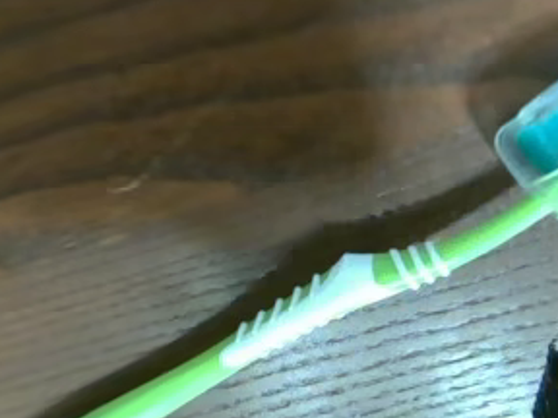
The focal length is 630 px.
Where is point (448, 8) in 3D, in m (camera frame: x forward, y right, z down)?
(0.132, 0.035, -0.042)

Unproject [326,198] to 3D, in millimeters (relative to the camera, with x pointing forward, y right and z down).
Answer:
(140, 10, -3)

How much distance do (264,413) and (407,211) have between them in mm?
58

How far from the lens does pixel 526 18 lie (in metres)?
0.133

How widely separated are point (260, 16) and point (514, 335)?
91 mm

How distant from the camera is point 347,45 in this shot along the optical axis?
13.3 cm

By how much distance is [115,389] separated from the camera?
5.90 inches

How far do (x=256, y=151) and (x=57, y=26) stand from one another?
51 mm

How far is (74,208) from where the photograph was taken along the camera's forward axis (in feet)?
0.458

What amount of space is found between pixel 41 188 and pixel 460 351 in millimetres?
102

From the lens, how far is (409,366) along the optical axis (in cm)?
15.0

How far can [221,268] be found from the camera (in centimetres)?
14.4

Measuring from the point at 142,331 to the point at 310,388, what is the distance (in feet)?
0.136

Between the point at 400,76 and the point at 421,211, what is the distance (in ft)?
0.099

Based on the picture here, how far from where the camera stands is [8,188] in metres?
0.138

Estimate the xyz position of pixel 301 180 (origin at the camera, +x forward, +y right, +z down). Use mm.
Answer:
(139, 5, -6)

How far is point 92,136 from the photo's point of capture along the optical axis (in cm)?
13.6

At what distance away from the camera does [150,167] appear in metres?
0.138

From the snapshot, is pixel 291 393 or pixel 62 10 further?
pixel 291 393
